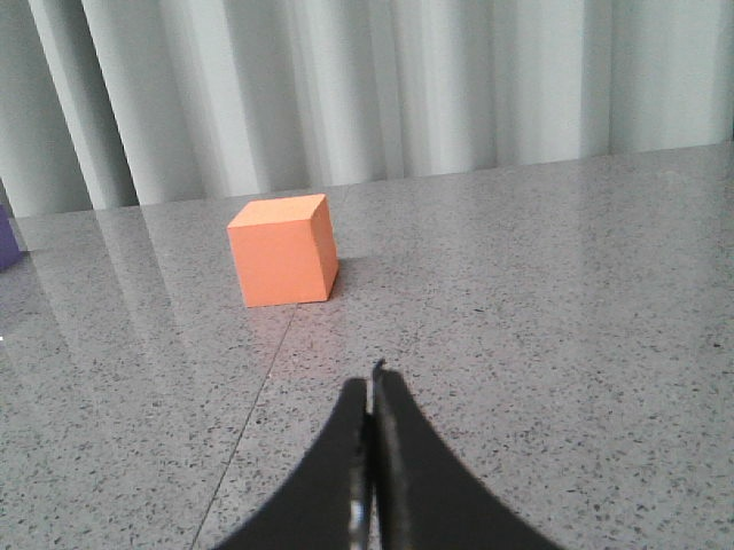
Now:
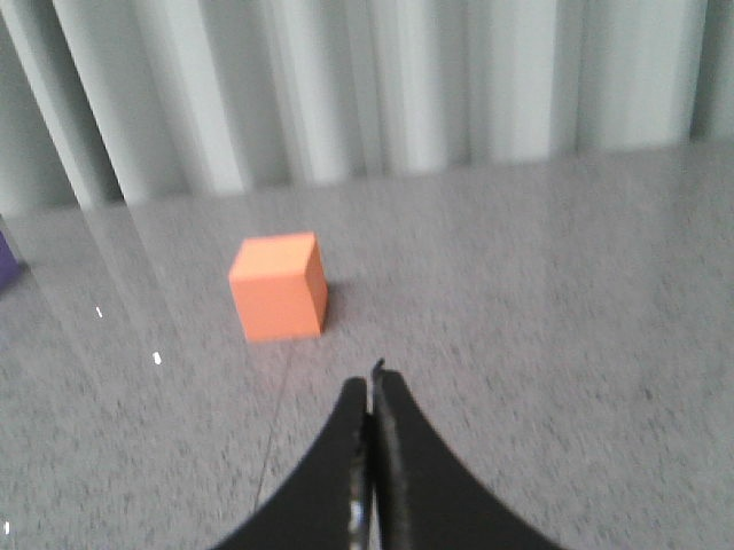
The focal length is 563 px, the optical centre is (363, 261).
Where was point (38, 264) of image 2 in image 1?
[40, 251]
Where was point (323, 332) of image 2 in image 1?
[331, 298]
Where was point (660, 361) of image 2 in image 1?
[726, 316]
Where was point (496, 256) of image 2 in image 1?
[525, 233]
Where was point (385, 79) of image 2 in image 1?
[408, 76]
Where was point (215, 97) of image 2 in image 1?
[233, 92]
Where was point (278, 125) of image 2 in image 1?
[297, 126]
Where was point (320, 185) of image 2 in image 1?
[338, 186]
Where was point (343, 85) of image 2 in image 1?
[364, 81]
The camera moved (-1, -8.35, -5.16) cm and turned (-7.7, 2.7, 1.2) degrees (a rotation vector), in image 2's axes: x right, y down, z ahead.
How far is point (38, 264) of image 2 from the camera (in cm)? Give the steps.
Same point in image 1: (40, 251)
Lens distortion: small
With the camera's turn undone = (40, 251) rotated by (7.7, -2.7, -1.2) degrees = (-1, 181)
Parallax in y = 181 - 264 = -83 px
Pixels from centre = 181 - 261 = -80 px
Depth = (focal length × move down - pixels from centre × move ahead) / parallax = (563 × (-8.35) - (-80) × (-5.16)) / (-83) = (-4701.05 - 412.8) / (-83) = -5113.85 / (-83) = 61.6 cm
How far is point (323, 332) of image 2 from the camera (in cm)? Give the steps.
Same point in image 1: (331, 298)
Lens distortion: small
With the camera's turn undone = (331, 298) rotated by (7.7, -2.7, -1.2) degrees = (304, 223)
Parallax in y = 223 - 332 = -109 px
Pixels from centre = 223 - 261 = -38 px
Depth = (focal length × move down - pixels from centre × move ahead) / parallax = (563 × (-8.35) - (-38) × (-5.16)) / (-109) = (-4701.05 - 196.08) / (-109) = -4897.13 / (-109) = 44.9 cm
